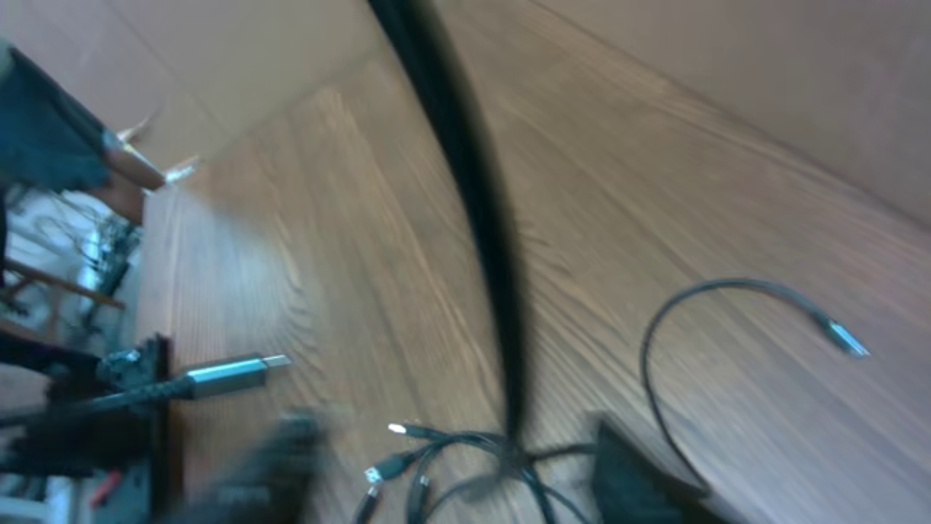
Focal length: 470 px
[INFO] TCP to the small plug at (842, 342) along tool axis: 0.235 m
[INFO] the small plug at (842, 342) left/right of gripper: right
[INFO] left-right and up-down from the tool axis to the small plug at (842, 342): 0.296 m to the right; 0.139 m down
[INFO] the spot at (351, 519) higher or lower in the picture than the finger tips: lower
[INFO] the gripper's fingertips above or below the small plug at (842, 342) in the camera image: below
